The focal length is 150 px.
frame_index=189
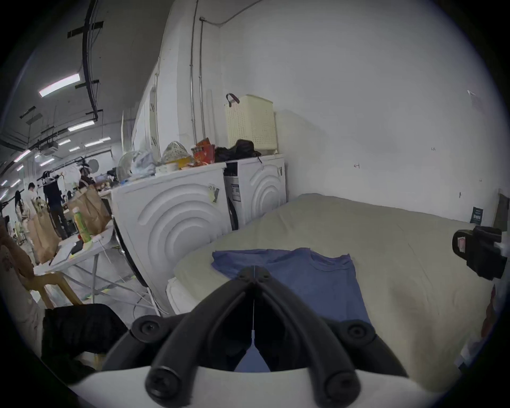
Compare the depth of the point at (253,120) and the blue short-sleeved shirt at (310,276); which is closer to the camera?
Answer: blue short-sleeved shirt at (310,276)
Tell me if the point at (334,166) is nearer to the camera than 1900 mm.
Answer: yes
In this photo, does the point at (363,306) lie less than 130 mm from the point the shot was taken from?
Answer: no
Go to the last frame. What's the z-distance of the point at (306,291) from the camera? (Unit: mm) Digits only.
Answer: 362
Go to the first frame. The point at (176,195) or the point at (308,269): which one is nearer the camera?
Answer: point at (308,269)
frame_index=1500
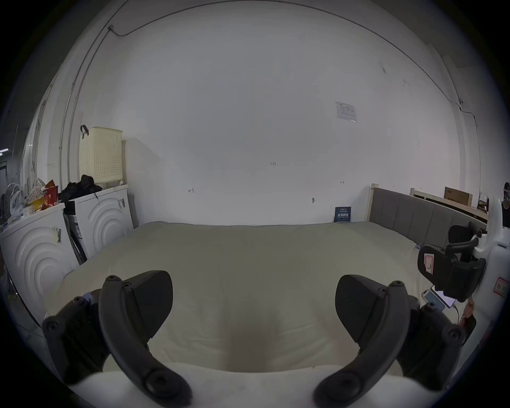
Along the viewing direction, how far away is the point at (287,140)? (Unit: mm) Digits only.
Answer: 1065
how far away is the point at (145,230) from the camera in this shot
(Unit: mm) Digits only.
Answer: 947
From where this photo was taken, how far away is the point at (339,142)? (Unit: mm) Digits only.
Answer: 1070
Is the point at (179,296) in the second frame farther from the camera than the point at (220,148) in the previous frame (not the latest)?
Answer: no
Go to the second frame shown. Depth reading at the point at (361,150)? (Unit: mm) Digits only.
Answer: 1084
